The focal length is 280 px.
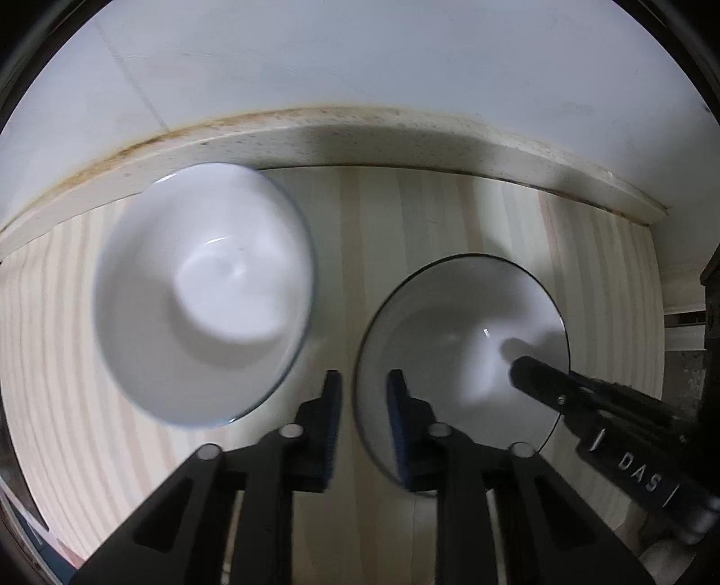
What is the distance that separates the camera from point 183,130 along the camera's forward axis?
142 millimetres

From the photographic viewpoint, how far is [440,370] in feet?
0.479

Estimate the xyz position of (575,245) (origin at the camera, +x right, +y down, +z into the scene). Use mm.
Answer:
(209, -59, 206)

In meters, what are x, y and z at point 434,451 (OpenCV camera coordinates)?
(0.020, 0.041, 0.068)

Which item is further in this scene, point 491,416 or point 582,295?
point 582,295

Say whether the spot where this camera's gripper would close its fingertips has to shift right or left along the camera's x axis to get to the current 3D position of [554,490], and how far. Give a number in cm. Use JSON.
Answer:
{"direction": "right", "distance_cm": 4.8}

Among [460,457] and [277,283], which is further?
[277,283]

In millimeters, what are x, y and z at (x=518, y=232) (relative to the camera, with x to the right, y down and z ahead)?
(130, -61, 197)

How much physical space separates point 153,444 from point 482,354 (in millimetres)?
249

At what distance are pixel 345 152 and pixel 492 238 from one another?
0.130 m

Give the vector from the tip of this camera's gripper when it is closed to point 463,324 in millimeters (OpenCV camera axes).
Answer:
(56, -24, 14)

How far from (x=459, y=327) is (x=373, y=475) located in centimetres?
11.9

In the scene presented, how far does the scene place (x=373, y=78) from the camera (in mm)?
138

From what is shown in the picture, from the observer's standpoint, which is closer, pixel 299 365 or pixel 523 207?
pixel 299 365

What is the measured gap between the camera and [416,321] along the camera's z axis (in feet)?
0.471

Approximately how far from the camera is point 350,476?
16.5 centimetres

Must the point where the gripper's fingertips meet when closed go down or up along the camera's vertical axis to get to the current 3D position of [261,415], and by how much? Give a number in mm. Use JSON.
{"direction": "down", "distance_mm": 38}

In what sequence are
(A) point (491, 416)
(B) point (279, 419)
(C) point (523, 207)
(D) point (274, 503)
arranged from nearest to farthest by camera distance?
(D) point (274, 503) → (A) point (491, 416) → (B) point (279, 419) → (C) point (523, 207)

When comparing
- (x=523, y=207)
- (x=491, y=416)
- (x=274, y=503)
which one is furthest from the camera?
(x=523, y=207)

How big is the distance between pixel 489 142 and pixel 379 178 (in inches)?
3.94

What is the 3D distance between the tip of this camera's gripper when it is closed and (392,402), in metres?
0.041

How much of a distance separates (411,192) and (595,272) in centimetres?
21.1

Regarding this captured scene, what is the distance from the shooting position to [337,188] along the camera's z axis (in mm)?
183

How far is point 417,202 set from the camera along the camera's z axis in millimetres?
188

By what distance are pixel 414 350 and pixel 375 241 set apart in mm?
80

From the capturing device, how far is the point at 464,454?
6.1cm

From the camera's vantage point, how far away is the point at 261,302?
162 mm
